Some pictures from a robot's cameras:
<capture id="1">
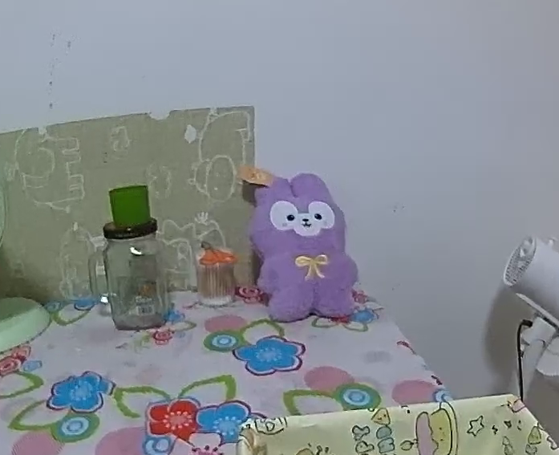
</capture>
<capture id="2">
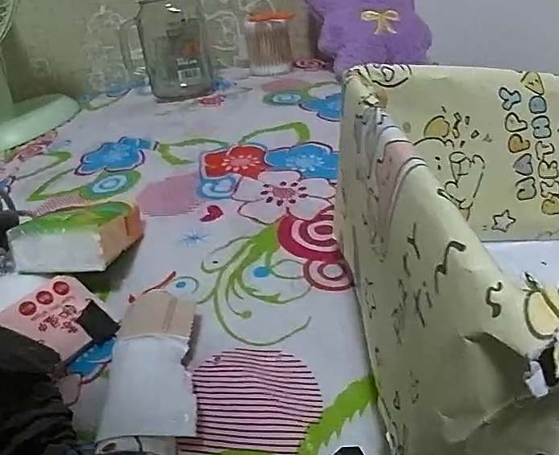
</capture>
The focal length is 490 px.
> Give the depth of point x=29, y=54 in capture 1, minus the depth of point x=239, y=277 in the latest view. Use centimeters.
40.6 centimetres
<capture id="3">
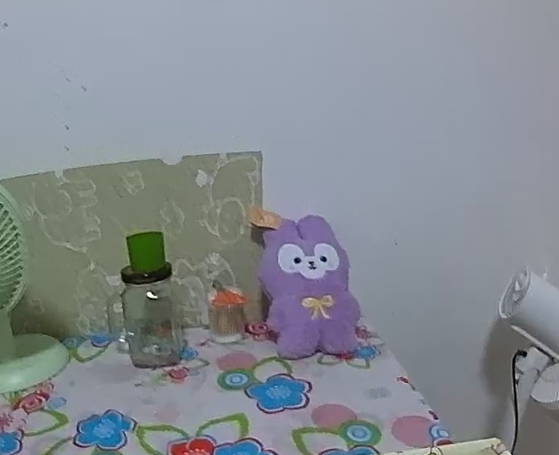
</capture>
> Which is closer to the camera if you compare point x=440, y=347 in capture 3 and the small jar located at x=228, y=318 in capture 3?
The small jar located at x=228, y=318 in capture 3
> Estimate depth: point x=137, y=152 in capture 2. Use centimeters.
41.8 centimetres
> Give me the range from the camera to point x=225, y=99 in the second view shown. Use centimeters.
53.8 centimetres
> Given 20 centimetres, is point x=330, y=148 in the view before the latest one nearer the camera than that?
No
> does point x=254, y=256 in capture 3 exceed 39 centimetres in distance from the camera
Yes
